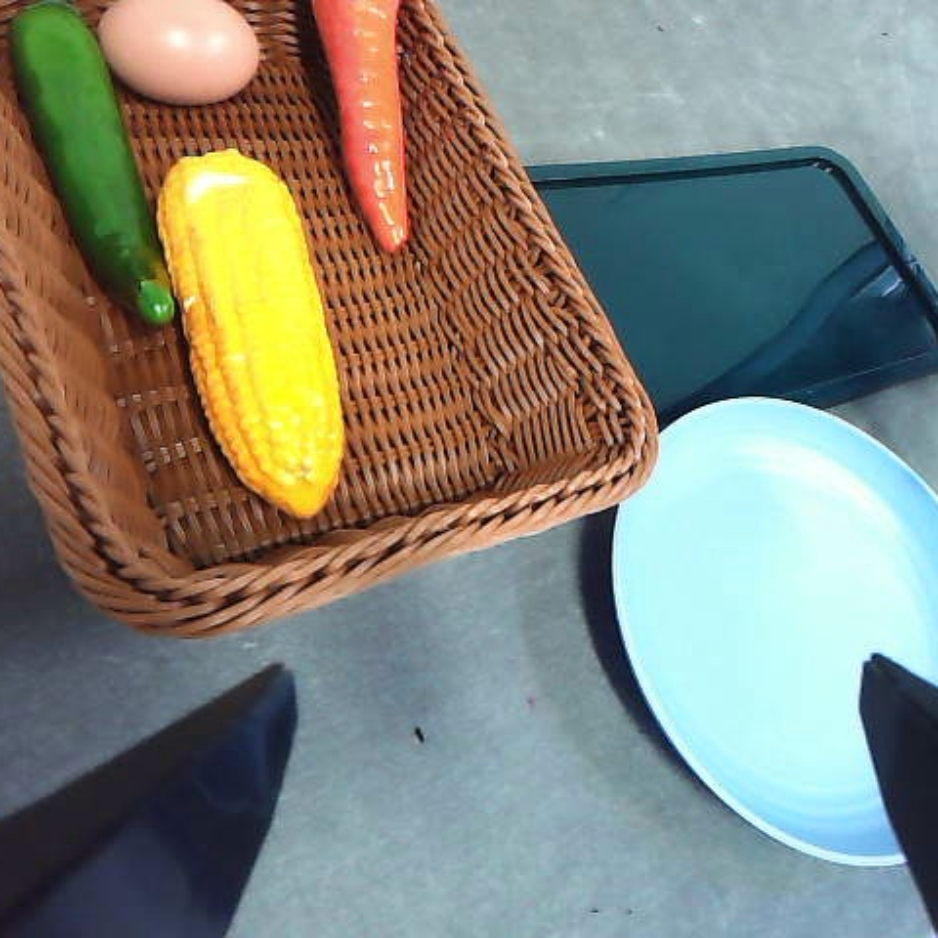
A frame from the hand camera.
Question: To separate the red-orange carrot from the gripper, is it good advice to move the red-orange carrot toward the camera image's right?
Answer: no

Question: If the gripper moved right, as seen from its wrist camera, would that carry it toward the red-orange carrot?
Answer: no

Question: Where, left or right, would the corn be in a top-bottom flipped copy of the picture?
Answer: left

Question: Which way, left or right, would I slide the gripper in a photo edit to move it away from the corn?
Answer: right

